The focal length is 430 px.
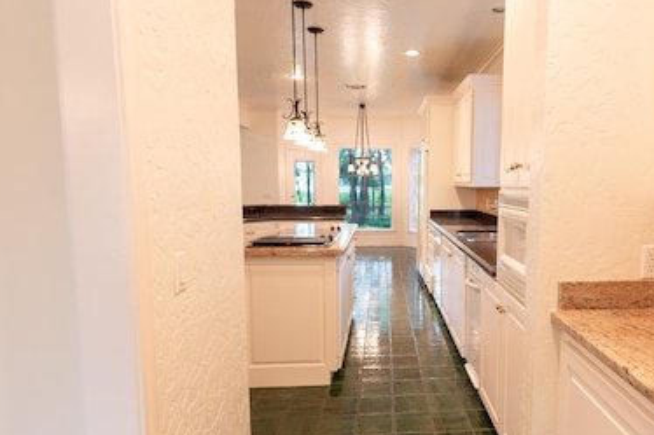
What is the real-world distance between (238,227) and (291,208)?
5189 millimetres

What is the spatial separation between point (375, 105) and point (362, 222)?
8.16 ft

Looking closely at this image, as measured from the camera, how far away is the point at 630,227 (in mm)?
1247

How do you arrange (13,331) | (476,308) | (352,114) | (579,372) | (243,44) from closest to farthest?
1. (579,372)
2. (13,331)
3. (476,308)
4. (243,44)
5. (352,114)

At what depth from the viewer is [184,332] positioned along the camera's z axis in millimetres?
1387

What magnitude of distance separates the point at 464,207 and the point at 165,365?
464 centimetres

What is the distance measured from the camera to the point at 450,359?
3.15 metres

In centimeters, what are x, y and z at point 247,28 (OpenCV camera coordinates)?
(-65, -172, 419)

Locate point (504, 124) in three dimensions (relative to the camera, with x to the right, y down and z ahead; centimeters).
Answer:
(87, -45, 193)

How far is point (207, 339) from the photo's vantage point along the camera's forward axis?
156 cm

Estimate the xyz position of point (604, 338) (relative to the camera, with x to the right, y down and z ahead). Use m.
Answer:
(0.77, 0.34, 1.04)

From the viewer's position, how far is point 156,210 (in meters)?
1.23

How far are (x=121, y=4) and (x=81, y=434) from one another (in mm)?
1141

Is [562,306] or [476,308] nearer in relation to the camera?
[562,306]

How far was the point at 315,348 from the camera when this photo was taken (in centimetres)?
294

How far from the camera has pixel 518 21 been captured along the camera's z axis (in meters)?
1.70

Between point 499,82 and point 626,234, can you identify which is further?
point 499,82

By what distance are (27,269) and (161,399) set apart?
1.64 feet

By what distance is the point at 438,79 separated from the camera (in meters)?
5.49

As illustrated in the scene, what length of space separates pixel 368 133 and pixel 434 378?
6.24 meters

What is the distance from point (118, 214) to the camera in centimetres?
110

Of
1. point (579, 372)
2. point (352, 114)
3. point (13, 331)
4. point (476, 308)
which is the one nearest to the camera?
point (579, 372)

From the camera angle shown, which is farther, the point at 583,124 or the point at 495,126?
the point at 495,126
